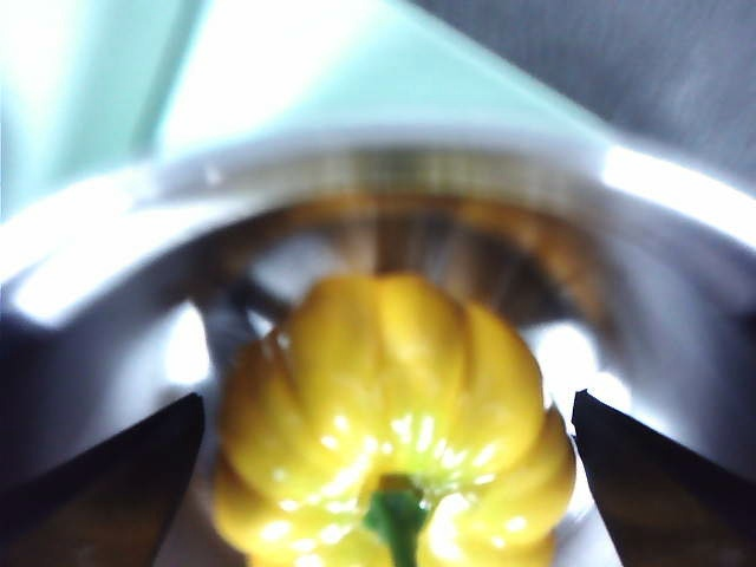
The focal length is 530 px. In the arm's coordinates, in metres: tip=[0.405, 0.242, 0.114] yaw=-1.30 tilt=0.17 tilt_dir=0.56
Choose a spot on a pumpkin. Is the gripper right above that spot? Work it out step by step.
Pumpkin: at (396, 414)
Going straight down, the gripper lands at: (391, 409)
Gap right in the image ≈ 0.001 m
Gap up in the image ≈ 0.012 m
Image right, in the arm's axes = (cos(yaw), sin(yaw)) = (cos(-1.30), sin(-1.30)) = (0.267, -0.964)
Image up, in the arm's axes = (-sin(yaw), cos(yaw)) = (0.964, 0.267)
Move = gap right · image right + gap up · image up = 0.001 · (0.267, -0.964) + 0.012 · (0.964, 0.267) = (0.012, 0.002) m
New position = tip + move = (0.405, 0.242) + (0.012, 0.002) = (0.417, 0.244) m
Length of the move = √(0.012² + 0.002²) = 0.012 m
Lined up (within 0.02 m)? 0.012 < 0.02, so yes
